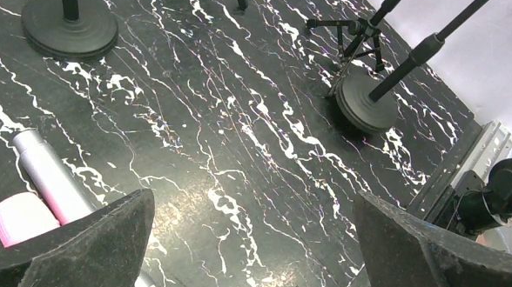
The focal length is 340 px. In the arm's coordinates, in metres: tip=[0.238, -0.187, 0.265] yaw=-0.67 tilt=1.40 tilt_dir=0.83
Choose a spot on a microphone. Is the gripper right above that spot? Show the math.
Microphone: pixel (65, 197)
Going straight down, the gripper lands at: (163, 283)
Offset right in the picture: about -0.107 m
Offset up in the picture: about 0.066 m
Picture right, in the arm's axes = (cos(yaw), sin(yaw)) = (cos(-0.67), sin(-0.67)) = (0.784, -0.621)
Picture up, in the arm's axes = (-sin(yaw), cos(yaw)) = (0.621, 0.784)
Move = offset right * picture right + offset up * picture up = -0.107 * (0.784, -0.621) + 0.066 * (0.621, 0.784) = (-0.043, 0.118) m
New position = tip + move = (0.238, -0.187) + (-0.043, 0.118) = (0.195, -0.069) m
Distance to move = sqrt((-0.043)^2 + 0.118^2) = 0.126 m
Lined up (within 0.02 m)? 0.126 >= 0.02, so no
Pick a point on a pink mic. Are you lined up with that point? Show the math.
Pink mic: pixel (21, 218)
Going straight down, the gripper lands at: (163, 283)
Offset right in the picture: about -0.134 m
Offset up in the picture: about 0.038 m
Picture right, in the arm's axes = (cos(yaw), sin(yaw)) = (cos(-0.67), sin(-0.67)) = (0.784, -0.621)
Picture up, in the arm's axes = (-sin(yaw), cos(yaw)) = (0.621, 0.784)
Move = offset right * picture right + offset up * picture up = -0.134 * (0.784, -0.621) + 0.038 * (0.621, 0.784) = (-0.081, 0.113) m
New position = tip + move = (0.238, -0.187) + (-0.081, 0.113) = (0.157, -0.074) m
Distance to move = sqrt((-0.081)^2 + 0.113^2) = 0.139 m
Lined up (within 0.02 m)? 0.139 >= 0.02, so no
